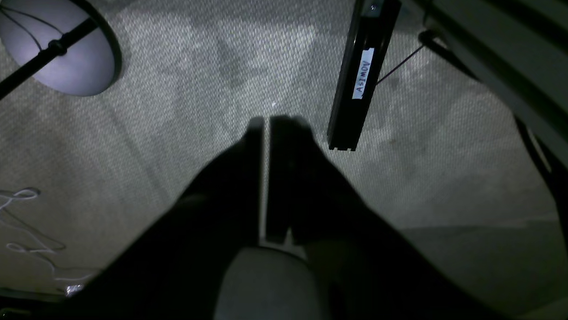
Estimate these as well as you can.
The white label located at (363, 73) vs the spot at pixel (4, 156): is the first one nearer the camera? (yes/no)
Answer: yes
